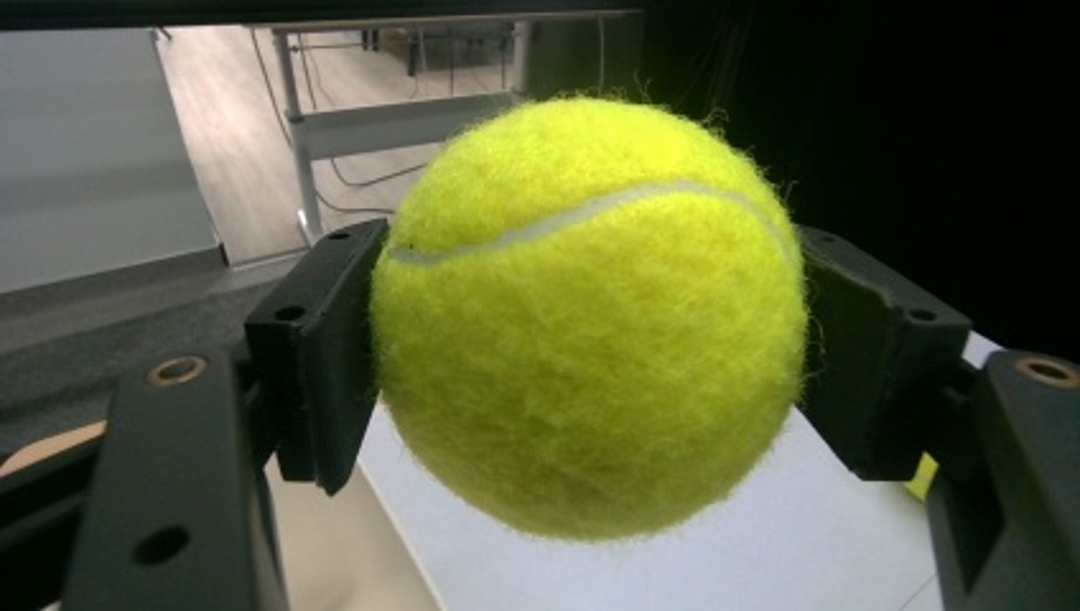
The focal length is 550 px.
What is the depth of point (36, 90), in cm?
128.1
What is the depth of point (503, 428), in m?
0.08
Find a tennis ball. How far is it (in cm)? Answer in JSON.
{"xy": [589, 304], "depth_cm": 7.1}
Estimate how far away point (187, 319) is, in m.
1.48
